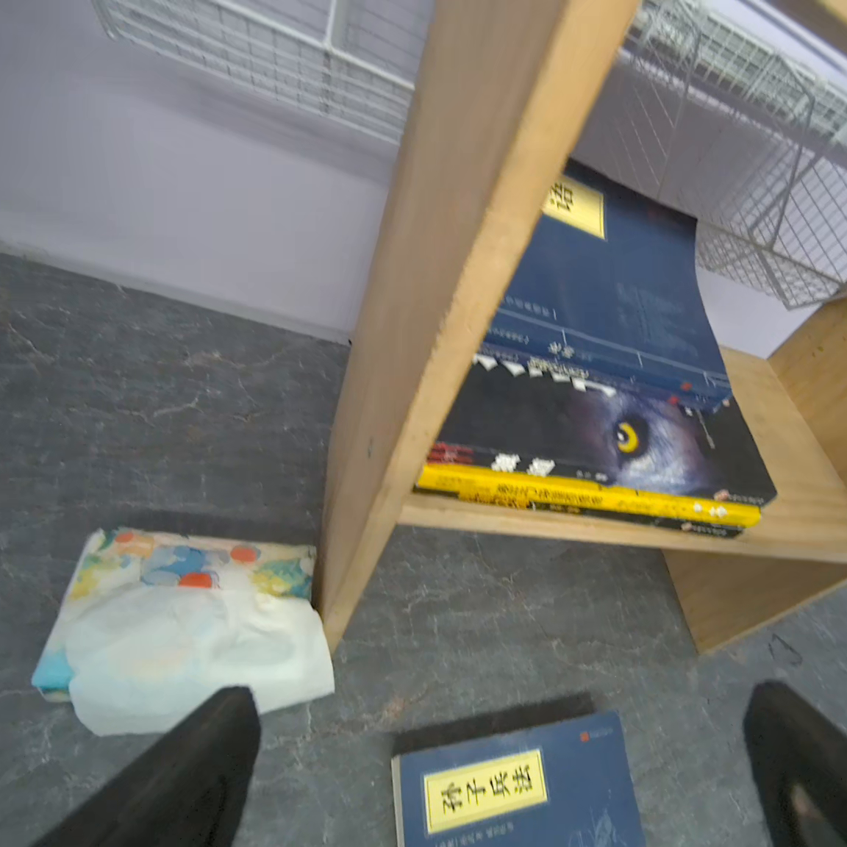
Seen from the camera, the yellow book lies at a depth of 22.7 cm.
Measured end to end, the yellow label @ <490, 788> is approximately 8.9 cm.
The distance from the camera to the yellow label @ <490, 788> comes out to 35.5 cm.
